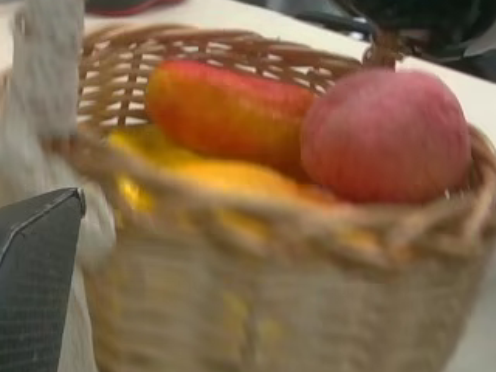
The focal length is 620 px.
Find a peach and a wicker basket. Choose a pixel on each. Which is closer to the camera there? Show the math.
Peach: pixel (386, 140), depth ≈ 22.1 cm
Wicker basket: pixel (276, 337), depth ≈ 16.3 cm
Comparison: 16.3 < 22.1
Answer: wicker basket
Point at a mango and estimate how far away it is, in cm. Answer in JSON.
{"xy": [225, 113], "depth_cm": 27.7}
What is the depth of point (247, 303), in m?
0.155
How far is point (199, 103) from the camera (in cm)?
27.9
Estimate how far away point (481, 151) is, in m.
0.224
